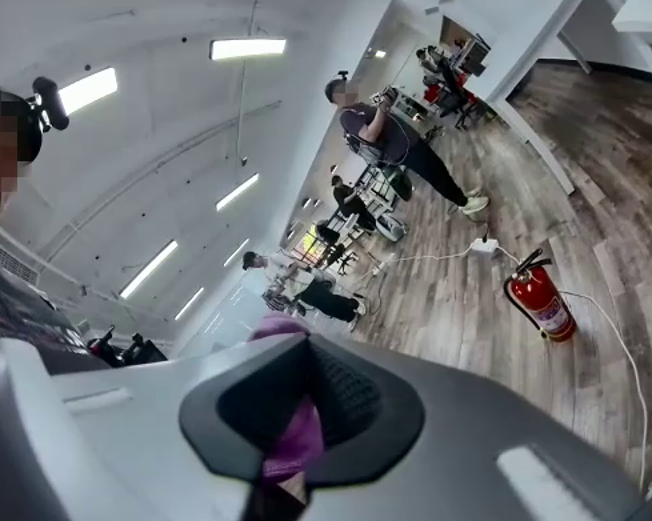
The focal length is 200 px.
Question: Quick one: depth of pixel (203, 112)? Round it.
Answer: 210 cm

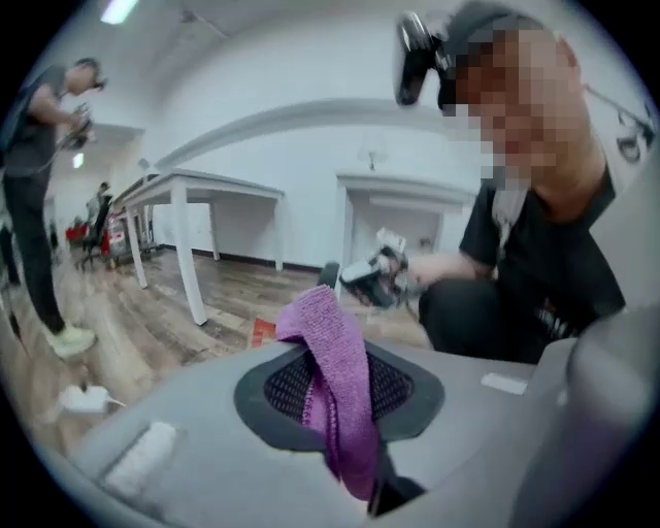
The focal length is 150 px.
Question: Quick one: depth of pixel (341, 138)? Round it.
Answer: 108 cm

